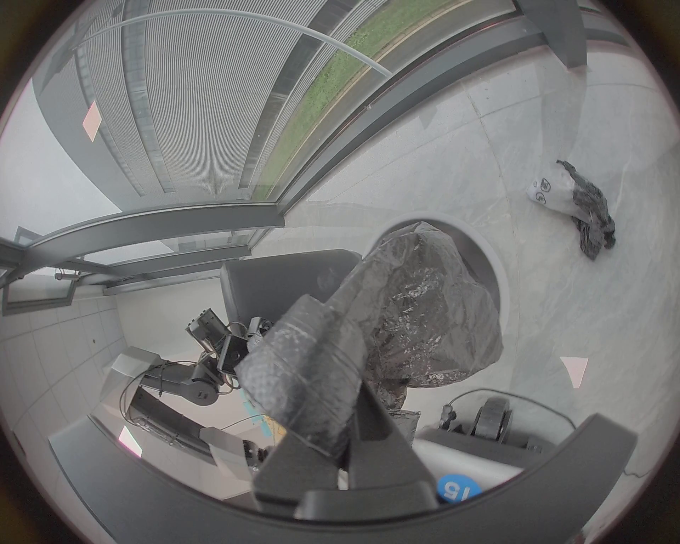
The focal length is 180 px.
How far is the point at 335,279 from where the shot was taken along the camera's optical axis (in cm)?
51.7

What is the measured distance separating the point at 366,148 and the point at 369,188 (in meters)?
0.141

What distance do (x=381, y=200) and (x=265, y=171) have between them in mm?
558

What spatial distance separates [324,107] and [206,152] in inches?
17.13

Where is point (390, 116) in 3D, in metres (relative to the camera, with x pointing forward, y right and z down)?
(0.414, 0.146, -0.443)

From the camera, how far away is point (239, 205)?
100.2cm

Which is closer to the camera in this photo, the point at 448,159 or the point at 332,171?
the point at 448,159

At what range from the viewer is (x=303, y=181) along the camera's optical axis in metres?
0.792

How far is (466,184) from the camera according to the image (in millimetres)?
336

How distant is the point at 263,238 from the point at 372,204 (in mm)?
1357

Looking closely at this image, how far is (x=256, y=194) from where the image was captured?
0.945 meters

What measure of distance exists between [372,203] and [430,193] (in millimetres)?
200

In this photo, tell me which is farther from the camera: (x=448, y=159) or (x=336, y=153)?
(x=336, y=153)

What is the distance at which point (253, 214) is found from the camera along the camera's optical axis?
3.461ft

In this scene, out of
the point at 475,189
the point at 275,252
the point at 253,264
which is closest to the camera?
the point at 475,189

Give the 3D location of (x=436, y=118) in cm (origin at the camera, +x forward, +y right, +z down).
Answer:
(33.9, 24.2, -38.5)

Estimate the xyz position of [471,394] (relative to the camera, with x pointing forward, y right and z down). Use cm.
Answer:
(37.0, 35.4, 32.8)

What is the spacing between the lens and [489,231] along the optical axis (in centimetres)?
32.2

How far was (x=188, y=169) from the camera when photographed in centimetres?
53.6

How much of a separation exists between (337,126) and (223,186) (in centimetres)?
60.9

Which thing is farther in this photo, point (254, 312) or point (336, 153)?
point (336, 153)

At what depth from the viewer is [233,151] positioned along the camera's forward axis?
53.9 cm

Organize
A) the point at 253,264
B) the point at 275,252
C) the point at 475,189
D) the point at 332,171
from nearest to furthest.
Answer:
the point at 475,189
the point at 253,264
the point at 332,171
the point at 275,252
